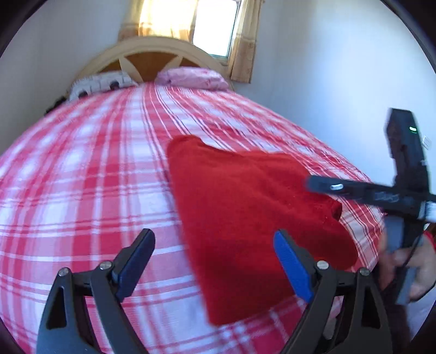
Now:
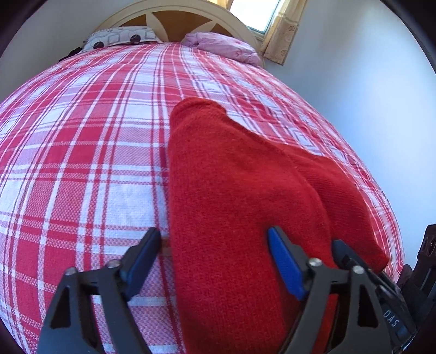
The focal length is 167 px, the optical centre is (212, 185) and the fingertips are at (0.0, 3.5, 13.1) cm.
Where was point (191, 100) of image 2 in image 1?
[177, 137]
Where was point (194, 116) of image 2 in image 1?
[180, 148]
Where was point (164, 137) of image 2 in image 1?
[164, 165]
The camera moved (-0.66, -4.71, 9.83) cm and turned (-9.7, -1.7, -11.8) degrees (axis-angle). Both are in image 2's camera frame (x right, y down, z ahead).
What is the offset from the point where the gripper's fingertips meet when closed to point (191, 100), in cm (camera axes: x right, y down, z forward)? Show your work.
Match in image 1: (177, 137)
Lens distortion: too large to triangulate
Estimated depth ~ 17.3 cm
Right of the camera ~ -2.5 cm
Down from the camera ~ -9.8 cm
Offset = (right, down, depth) - fingertips = (-2.5, -9.8, 17.3) - (0.0, 3.5, 13.1) = (-2.5, -13.3, 4.2) cm
Between the fingers? no
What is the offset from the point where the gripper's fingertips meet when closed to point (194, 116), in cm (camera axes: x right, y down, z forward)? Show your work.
Match in image 1: (180, 148)
Lens distortion: small
Without the rotation = (180, 148) rotated by (9.7, 1.7, 11.8) degrees = (195, 112)
Disparity in y = 112 - 116 = -4 px, too small to triangulate
Estimated depth ~ 15.4 cm
Right of the camera ~ -1.8 cm
Down from the camera ~ -6.8 cm
Offset = (right, down, depth) - fingertips = (-1.8, -6.8, 15.4) - (0.0, 3.5, 13.1) = (-1.8, -10.3, 2.3) cm
Between the fingers? no
